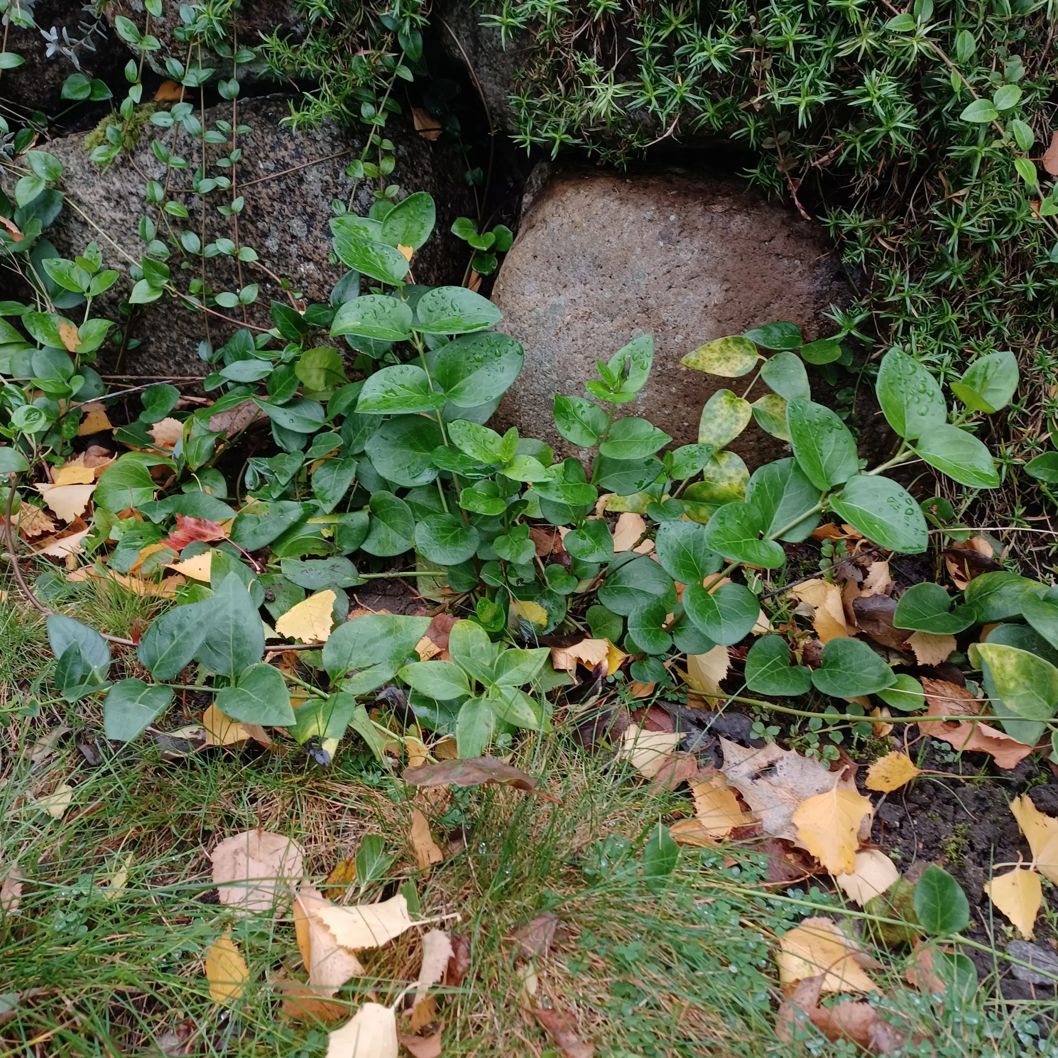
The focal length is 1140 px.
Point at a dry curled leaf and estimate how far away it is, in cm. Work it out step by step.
Position in the image: (475, 775)
Opposite edges: (405, 769), (560, 801)
Apparent size = sqrt((560 - 405)^2 + (801 - 769)^2) = 158 px
Real size ≈ 7.7 cm
Depth = focal length * real size / apparent size = 1140 * 7.7 / 158 = 55.6 cm
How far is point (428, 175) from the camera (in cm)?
81.3
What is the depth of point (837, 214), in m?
0.686
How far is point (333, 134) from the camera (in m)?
0.788
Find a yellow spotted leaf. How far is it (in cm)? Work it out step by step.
Position in the image: (832, 828)
Opposite edges: (832, 789), (833, 873)
Apparent size = sqrt((833 - 832)^2 + (873 - 789)^2) = 84 px
Real size ≈ 4.4 cm
Depth = focal length * real size / apparent size = 1140 * 4.4 / 84 = 59.7 cm
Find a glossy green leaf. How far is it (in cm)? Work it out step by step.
Position in the image: (371, 649)
Opposite edges: (328, 672), (429, 619)
Apparent size = sqrt((429 - 328)^2 + (672 - 619)^2) = 114 px
Real size ≈ 6.2 cm
Depth = focal length * real size / apparent size = 1140 * 6.2 / 114 = 62.0 cm
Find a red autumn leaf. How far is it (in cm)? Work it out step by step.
Position in the image: (193, 532)
Opposite edges: (161, 542), (221, 527)
Apparent size = sqrt((221 - 161)^2 + (542 - 527)^2) = 62 px
Real size ≈ 3.9 cm
Depth = focal length * real size / apparent size = 1140 * 3.9 / 62 = 71.7 cm
